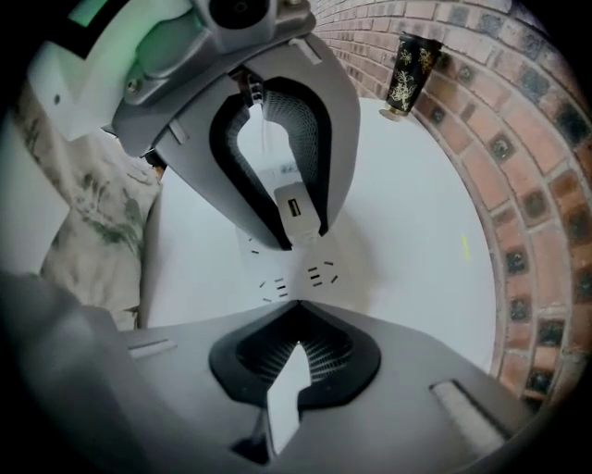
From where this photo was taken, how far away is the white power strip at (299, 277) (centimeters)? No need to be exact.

Depth: 11 centimeters.

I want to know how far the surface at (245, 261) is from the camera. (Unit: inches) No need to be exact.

Somewhere near 5 inches.

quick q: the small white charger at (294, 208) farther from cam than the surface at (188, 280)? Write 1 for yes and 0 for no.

0

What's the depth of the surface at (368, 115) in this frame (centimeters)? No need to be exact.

About 22 centimeters.

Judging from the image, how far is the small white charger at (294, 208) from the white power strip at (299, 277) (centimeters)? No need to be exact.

My estimate is 6 centimeters.

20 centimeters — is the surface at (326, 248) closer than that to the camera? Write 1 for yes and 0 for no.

1

